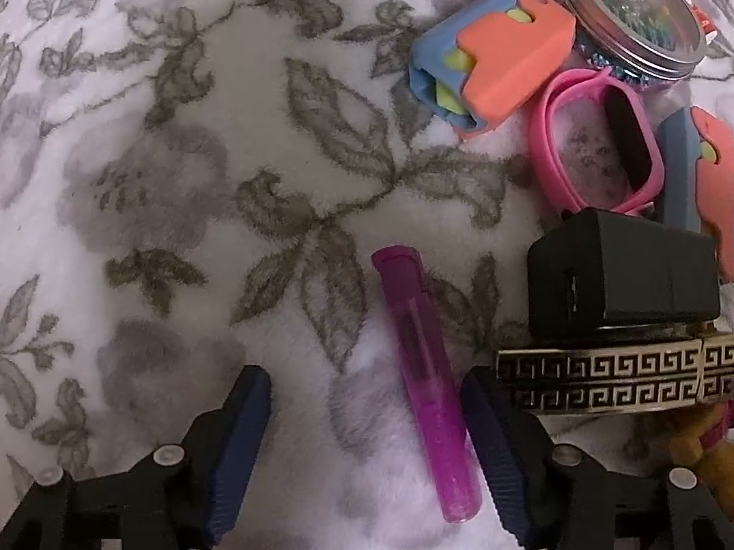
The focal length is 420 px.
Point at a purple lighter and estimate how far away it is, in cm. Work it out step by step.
Pixel: (429, 400)
Opposite edges: (405, 389), (454, 376)
Apparent size = √((454 − 405)² + (389 − 376)²) = 51 px
Actual size ≈ 1.4 cm
Depth = focal length × actual size ÷ apparent size = 420 × 1.4 ÷ 51 = 11.5 cm
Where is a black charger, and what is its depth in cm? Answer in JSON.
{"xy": [617, 277], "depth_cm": 8.6}
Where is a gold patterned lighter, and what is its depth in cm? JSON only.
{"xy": [617, 377], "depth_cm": 9.7}
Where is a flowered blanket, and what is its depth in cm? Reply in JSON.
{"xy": [105, 181], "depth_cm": 13.3}
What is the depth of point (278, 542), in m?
0.11
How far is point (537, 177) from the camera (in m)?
0.13
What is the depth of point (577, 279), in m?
0.10
